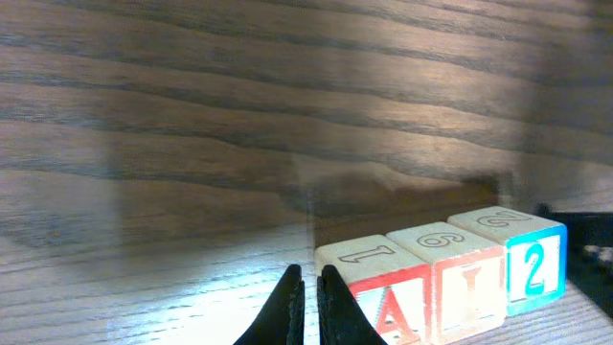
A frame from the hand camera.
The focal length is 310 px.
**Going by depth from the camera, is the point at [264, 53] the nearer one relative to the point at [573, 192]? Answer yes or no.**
yes

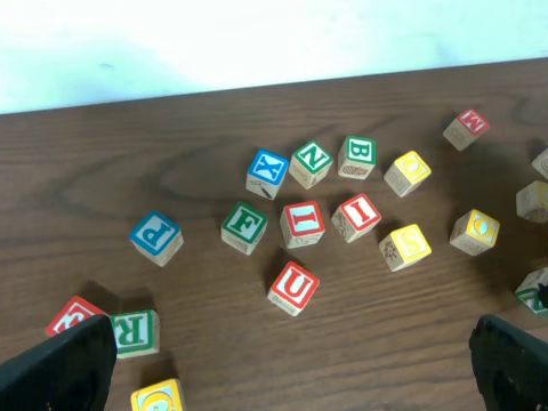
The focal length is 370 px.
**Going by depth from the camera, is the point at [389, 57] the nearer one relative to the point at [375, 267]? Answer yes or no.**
no

